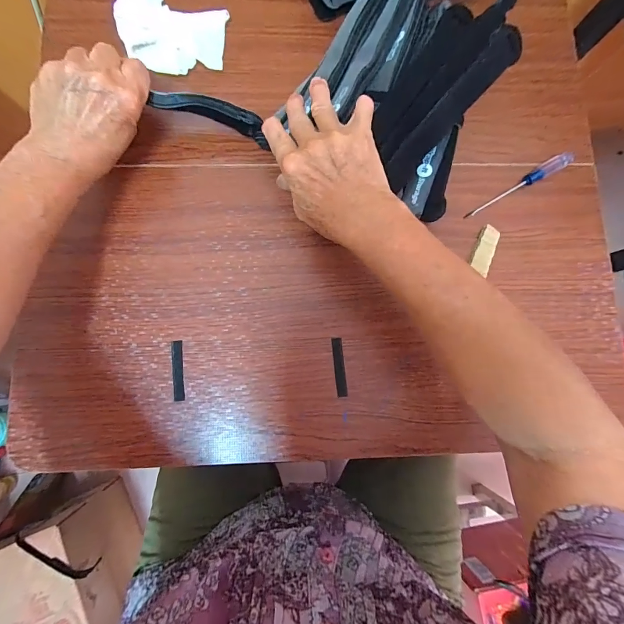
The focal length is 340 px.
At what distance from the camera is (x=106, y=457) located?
29.2 centimetres

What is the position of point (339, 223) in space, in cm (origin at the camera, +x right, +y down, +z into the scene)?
(1.9, -6.8, 25.8)

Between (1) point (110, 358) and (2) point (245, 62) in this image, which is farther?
(2) point (245, 62)

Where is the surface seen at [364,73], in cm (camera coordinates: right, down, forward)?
(4.7, -22.1, 31.2)

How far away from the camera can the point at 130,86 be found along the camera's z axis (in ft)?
0.878

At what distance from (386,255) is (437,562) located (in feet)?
1.255

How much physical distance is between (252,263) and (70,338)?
0.181 m

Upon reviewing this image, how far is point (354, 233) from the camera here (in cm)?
25.4

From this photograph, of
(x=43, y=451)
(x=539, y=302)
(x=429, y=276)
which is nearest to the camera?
(x=429, y=276)

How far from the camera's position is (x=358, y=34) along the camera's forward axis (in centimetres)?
32.2

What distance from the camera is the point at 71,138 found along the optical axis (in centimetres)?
25.2

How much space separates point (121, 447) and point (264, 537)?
0.148 metres

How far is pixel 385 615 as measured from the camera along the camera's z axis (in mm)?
235

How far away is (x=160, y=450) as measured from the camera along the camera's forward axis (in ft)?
0.980

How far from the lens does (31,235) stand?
22.6cm

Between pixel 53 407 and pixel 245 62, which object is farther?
pixel 245 62

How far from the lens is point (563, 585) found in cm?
17.8

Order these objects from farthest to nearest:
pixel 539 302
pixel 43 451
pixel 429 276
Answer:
pixel 539 302 > pixel 43 451 > pixel 429 276

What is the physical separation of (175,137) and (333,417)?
0.323 meters

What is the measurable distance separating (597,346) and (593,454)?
8.12 inches

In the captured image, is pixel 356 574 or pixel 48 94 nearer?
pixel 48 94

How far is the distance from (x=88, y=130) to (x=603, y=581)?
1.374 ft

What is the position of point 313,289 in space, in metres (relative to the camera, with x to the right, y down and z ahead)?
(-0.001, -0.023, 0.337)
